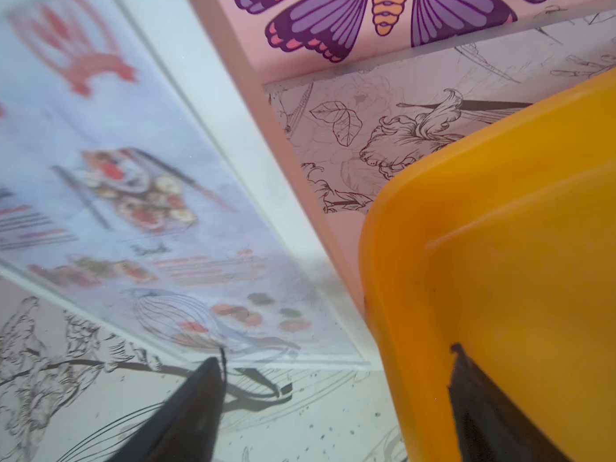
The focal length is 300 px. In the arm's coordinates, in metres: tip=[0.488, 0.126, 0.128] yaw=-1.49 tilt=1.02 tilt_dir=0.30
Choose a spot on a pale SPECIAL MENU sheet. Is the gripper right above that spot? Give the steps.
Pale SPECIAL MENU sheet: pixel (72, 170)
Spot straight below the gripper: (393, 383)
Offset right in the image ≈ -0.062 m
Offset up in the image ≈ 0.047 m
Image right, in the arm's axes = (cos(yaw), sin(yaw)) = (cos(-1.49), sin(-1.49)) = (0.081, -0.997)
Image up, in the arm's axes = (-sin(yaw), cos(yaw)) = (0.997, 0.081)
Move = offset right × image right + offset up × image up = -0.062 × (0.081, -0.997) + 0.047 × (0.997, 0.081) = (0.042, 0.066) m
Goal = tip + move = (0.488, 0.126) + (0.042, 0.066) = (0.530, 0.192) m
Length of the move = √(0.042² + 0.066²) = 0.078 m
Lined up (within 0.02 m)? 0.078 ≥ 0.02, so no
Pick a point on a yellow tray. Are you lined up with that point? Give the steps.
Yellow tray: pixel (564, 246)
Spot straight below the gripper: (393, 383)
Offset right in the image ≈ 0.111 m
Offset up in the image ≈ 0.069 m
Image right, in the arm's axes = (cos(yaw), sin(yaw)) = (cos(-1.49), sin(-1.49)) = (0.081, -0.997)
Image up, in the arm's axes = (-sin(yaw), cos(yaw)) = (0.997, 0.081)
Move = offset right × image right + offset up × image up = 0.111 × (0.081, -0.997) + 0.069 × (0.997, 0.081) = (0.078, -0.105) m
Goal = tip + move = (0.488, 0.126) + (0.078, -0.105) = (0.566, 0.021) m
Length of the move = √(0.078² + (-0.105)²) = 0.131 m
Lined up (within 0.02 m)? 0.131 ≥ 0.02, so no
